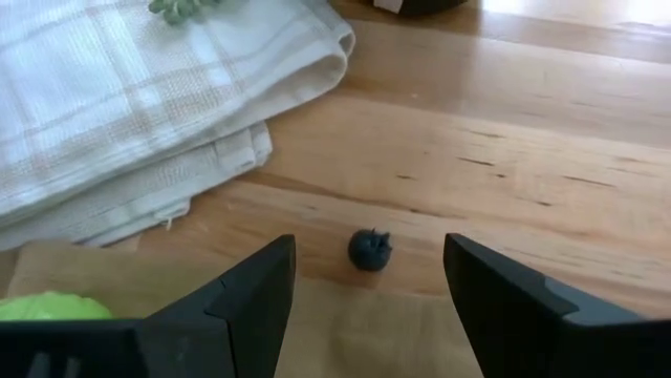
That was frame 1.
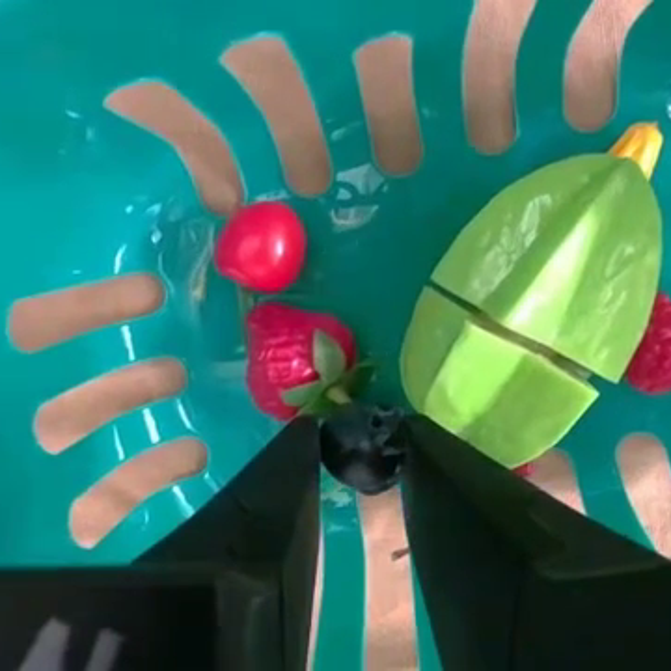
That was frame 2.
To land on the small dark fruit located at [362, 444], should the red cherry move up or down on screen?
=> down
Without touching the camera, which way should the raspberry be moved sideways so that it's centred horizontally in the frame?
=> left
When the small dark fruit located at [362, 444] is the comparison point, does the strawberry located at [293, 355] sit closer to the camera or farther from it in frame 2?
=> farther
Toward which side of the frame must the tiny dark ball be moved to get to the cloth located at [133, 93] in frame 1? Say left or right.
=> left
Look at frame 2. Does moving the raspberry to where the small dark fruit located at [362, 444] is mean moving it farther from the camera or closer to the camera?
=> closer
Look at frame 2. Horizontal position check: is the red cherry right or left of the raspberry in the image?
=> left
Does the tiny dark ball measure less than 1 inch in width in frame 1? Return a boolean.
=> true
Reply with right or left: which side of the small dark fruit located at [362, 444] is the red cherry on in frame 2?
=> left
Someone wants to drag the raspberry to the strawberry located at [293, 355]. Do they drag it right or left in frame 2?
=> left
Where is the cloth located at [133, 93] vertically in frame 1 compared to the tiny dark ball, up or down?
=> up
